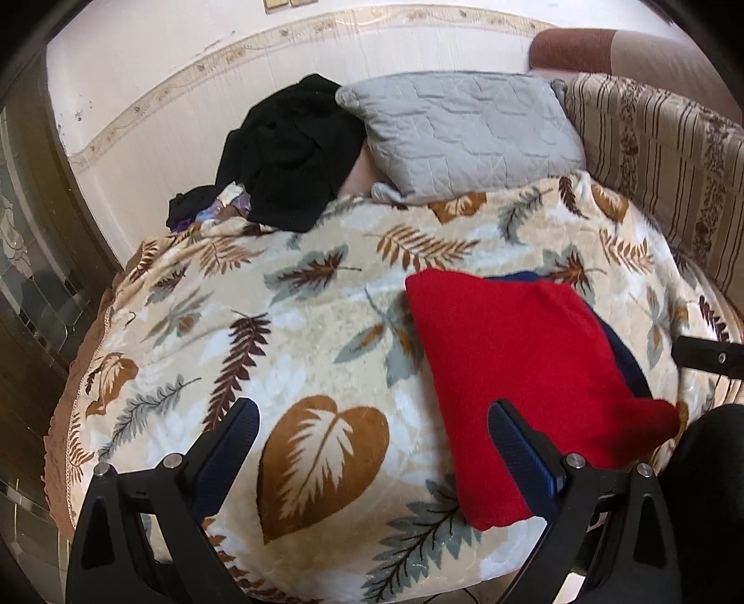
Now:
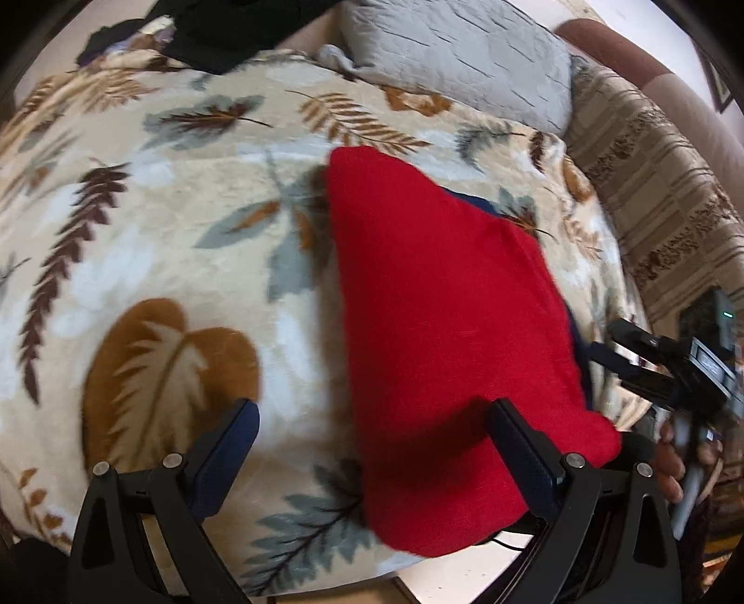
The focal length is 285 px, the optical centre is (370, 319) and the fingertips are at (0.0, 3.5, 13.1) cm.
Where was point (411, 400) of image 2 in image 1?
[483, 429]
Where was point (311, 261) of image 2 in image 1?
[412, 357]
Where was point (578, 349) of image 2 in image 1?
[620, 356]
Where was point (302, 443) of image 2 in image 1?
[417, 467]
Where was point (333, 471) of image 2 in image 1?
[440, 483]
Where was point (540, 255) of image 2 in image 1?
[575, 295]
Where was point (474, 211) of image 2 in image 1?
[513, 286]
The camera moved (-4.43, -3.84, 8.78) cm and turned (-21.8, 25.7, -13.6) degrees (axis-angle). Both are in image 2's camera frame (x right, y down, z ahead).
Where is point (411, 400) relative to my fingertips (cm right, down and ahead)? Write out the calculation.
Match in image 1: (483, 429)
Lens distortion: too large to triangulate
Estimated depth: about 11.6 cm
Right of the camera = (x - centre x) * depth / focal length = (411 - 370) * 11.6 / 285 = 1.7 cm
Down from the camera = (y - centre y) * depth / focal length = (400 - 319) * 11.6 / 285 = 3.3 cm
Offset = (right, down, depth) - fingertips = (1.7, 3.3, 11.6) - (0.0, 3.5, 13.1) = (1.7, -0.2, -1.5) cm
Is that point where the fingertips would close? yes
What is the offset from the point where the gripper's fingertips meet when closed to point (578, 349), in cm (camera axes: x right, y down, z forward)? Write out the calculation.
Match in image 1: (620, 356)
Lens distortion: too large to triangulate
Estimated depth: about 18.9 cm
Right of the camera: about 17.2 cm
Down from the camera: about 2.5 cm
Offset = (right, down, depth) - fingertips = (17.2, 2.5, 18.9) - (0.0, 3.5, 13.1) = (17.2, -1.0, 5.8) cm
Is that point where the fingertips would close? no
